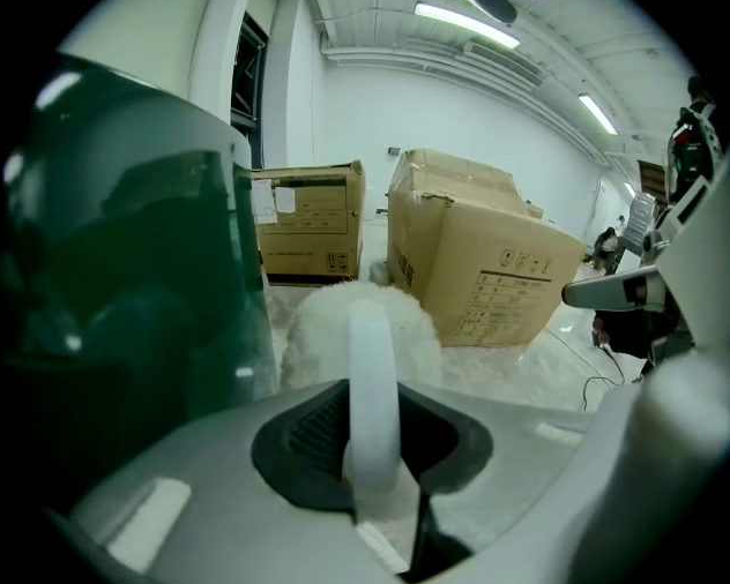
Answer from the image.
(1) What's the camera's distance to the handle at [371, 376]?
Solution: 3.1 inches
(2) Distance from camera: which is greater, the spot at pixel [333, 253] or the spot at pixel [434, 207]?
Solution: The spot at pixel [333, 253]
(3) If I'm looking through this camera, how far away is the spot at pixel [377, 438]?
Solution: 2.6 inches
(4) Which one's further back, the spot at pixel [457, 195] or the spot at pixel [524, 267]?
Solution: The spot at pixel [457, 195]
